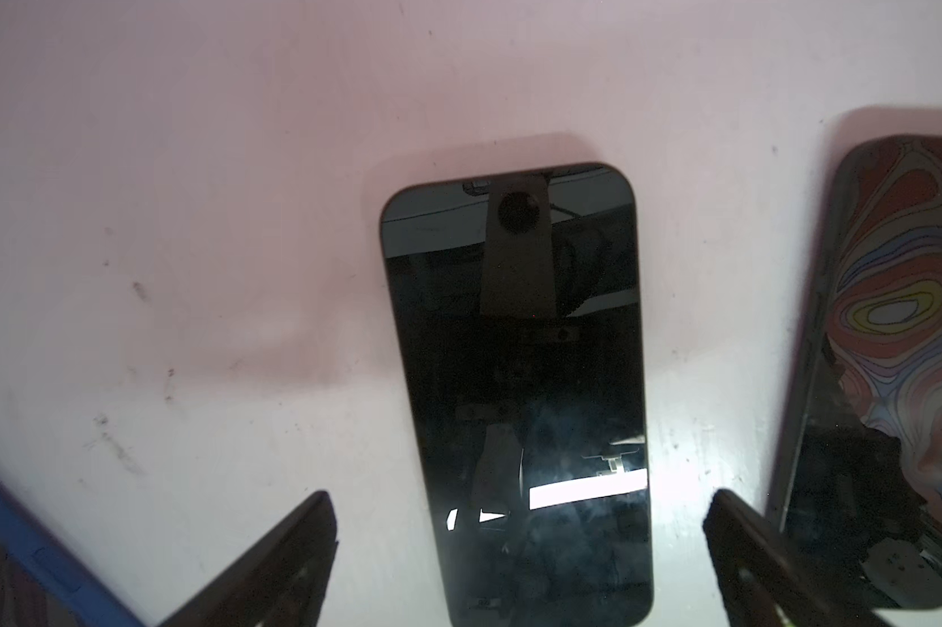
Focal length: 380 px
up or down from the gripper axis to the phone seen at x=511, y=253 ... up
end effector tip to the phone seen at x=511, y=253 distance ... 6.5 cm
